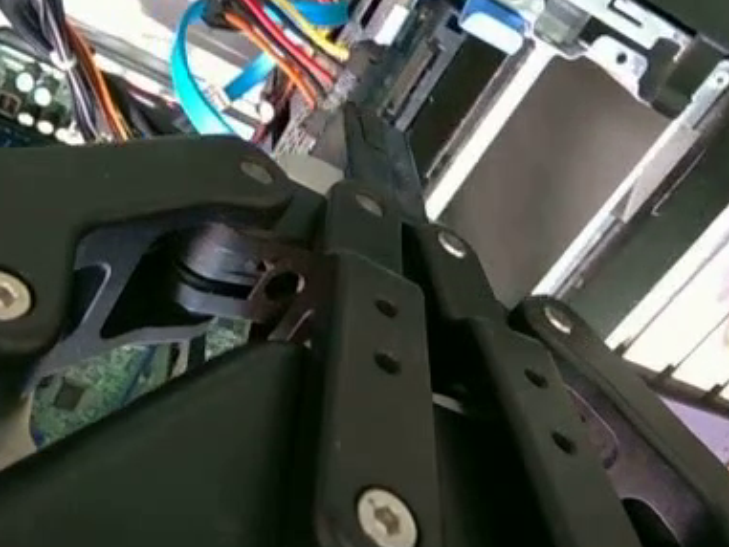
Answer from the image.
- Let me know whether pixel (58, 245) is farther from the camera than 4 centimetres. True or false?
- True
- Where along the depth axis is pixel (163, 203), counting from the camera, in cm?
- I'd say 9.5 centimetres.
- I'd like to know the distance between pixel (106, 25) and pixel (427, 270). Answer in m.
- 0.274 metres or so.
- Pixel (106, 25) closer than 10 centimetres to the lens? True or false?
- False
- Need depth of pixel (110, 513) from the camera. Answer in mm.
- 62 millimetres.
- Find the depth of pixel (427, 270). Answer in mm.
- Approximately 121 millimetres.
